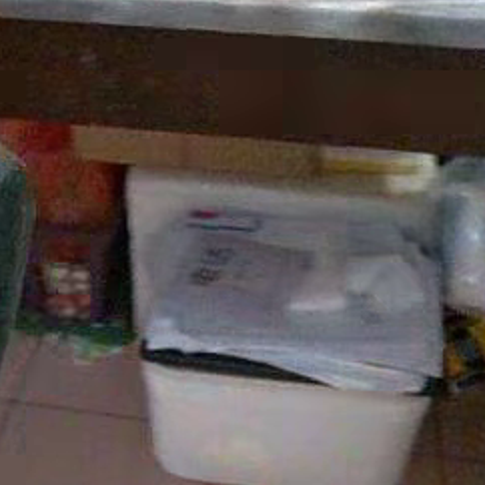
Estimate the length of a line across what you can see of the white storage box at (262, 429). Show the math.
Physical span ~ 28.5 cm
Edge pixels: (151, 412), (409, 453)
Apparent span = sqrt((409 - 151)**2 + (453 - 412)**2) = 261 px
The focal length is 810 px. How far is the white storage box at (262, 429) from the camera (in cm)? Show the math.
Depth = focal length * physical span / apparent span = 810 * 28.5 / 261 = 88.4 cm
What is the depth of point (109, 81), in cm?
45.0
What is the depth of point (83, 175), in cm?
105.6
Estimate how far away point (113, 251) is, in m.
1.11
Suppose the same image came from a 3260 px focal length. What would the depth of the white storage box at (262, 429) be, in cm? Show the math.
Depth = focal length * physical span / apparent span = 3260 * 28.5 / 261 = 356.0 cm
